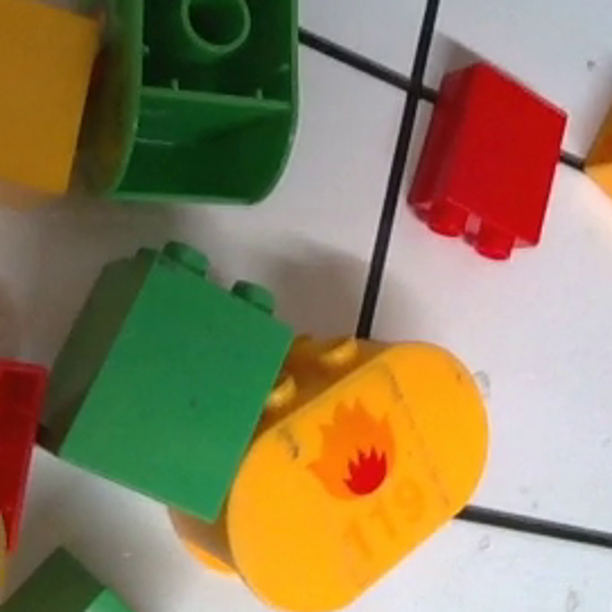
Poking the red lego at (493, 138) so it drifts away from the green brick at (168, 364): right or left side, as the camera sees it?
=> Left.
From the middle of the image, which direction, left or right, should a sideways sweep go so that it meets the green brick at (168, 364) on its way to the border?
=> Left.
